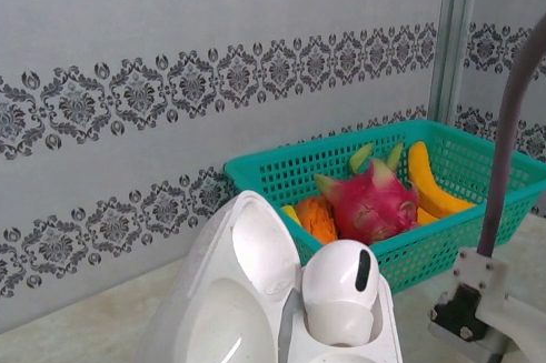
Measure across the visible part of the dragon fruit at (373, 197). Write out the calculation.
Actual span ≈ 8.9 cm
Edge pixels: (333, 213), (404, 186)
Span in the image = √((404 − 333)² + (213 − 186)²) = 76 px
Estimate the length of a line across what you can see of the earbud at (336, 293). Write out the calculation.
Actual span ≈ 1.4 cm
Edge pixels: (303, 293), (377, 293)
Span in the image = 377 − 303 = 74 px
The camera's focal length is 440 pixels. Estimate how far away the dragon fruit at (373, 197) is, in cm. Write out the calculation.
Depth = focal length × actual span ÷ span in the image = 440 × 8.9 ÷ 76 = 51.5 cm
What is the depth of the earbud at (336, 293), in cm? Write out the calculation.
Depth = focal length × actual span ÷ span in the image = 440 × 1.4 ÷ 74 = 8.3 cm
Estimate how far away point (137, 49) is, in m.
0.424
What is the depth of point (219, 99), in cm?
50.6
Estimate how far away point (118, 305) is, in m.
0.477
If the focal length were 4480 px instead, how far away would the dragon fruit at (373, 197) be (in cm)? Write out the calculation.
Depth = focal length × actual span ÷ span in the image = 4480 × 8.9 ÷ 76 = 524.6 cm
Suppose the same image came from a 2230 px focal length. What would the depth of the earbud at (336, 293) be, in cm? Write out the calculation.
Depth = focal length × actual span ÷ span in the image = 2230 × 1.4 ÷ 74 = 42.2 cm
